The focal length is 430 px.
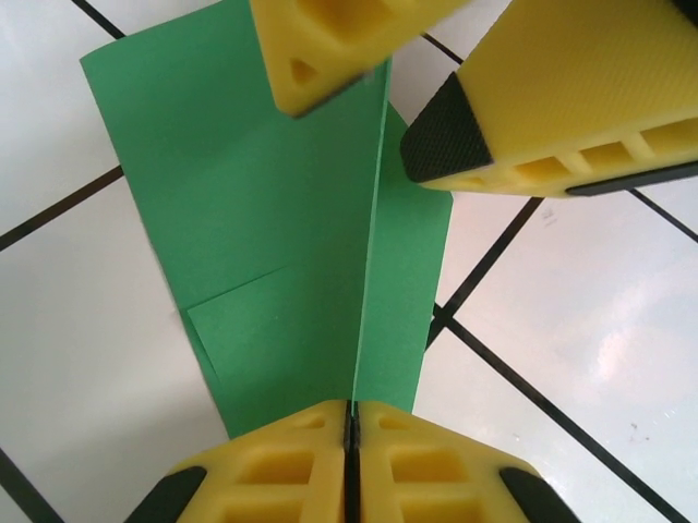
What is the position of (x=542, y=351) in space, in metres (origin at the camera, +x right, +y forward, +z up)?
(0.060, 0.131, -0.027)

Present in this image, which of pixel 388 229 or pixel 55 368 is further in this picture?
pixel 388 229

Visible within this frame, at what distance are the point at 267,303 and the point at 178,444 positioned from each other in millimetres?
41

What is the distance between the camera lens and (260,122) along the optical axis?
0.14 m

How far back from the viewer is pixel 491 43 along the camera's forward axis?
0.300ft

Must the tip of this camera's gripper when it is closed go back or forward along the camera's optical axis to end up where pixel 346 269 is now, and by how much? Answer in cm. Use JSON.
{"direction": "forward", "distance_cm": 3.4}

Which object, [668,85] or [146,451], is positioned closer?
[668,85]

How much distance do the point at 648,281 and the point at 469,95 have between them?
0.11m

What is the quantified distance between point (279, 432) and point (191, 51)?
0.14 metres

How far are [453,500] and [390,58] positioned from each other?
5.94 inches

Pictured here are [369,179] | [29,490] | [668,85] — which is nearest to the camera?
[668,85]

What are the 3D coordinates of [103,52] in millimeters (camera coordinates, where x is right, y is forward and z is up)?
(-84, 146, 72)

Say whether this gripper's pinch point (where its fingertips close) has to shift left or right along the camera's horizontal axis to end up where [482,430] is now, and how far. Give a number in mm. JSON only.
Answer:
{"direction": "right", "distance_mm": 35}

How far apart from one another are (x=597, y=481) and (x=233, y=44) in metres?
0.18

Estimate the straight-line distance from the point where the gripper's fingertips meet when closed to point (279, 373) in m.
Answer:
0.03

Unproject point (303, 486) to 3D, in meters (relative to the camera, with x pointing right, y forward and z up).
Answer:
(-0.006, 0.060, -0.031)

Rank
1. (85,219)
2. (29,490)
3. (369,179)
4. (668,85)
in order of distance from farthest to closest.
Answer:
(369,179) → (85,219) → (29,490) → (668,85)

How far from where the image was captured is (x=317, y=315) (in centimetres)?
12.0

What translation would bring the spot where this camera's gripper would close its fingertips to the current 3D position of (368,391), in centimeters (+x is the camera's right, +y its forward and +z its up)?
(0.4, 2.1, 0.0)

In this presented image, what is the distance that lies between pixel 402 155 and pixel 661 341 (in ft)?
0.36

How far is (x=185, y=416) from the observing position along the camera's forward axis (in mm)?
104

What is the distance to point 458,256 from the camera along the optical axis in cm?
14.0

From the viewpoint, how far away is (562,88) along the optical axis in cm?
7.7

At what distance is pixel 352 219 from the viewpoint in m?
0.13

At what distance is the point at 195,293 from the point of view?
0.385 ft

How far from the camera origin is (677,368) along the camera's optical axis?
0.14m

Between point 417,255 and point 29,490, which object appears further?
point 417,255
